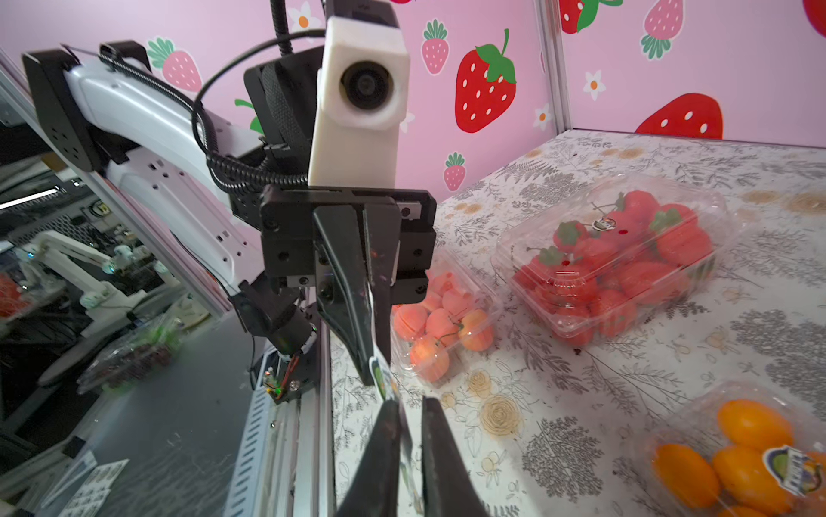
Question: Horizontal direction for moving the large peach box at (442, 322) to the lid label at (603, 223)? (left/right)
Answer: Right

Question: Destination is the orange box at (738, 447). Moving the strawberry box at (616, 269) there: closer to the camera or farther from the camera?
Answer: Closer

Question: If the lid label at (603, 223) were slid to the orange box at (738, 447), which way would it move in the image, down or up?
Answer: Down

Question: Which way does the strawberry box at (616, 269) have to go in the picture to reach the orange box at (738, 447)? Up or down?
Answer: Down

Question: in terms of distance from the camera, is the lid label at (603, 223) farther or closer than the orange box at (738, 447)?
Answer: Farther

Question: To reach the orange box at (738, 447), does the large peach box at (442, 322) need to go left or right, judging by the image?
Answer: Right

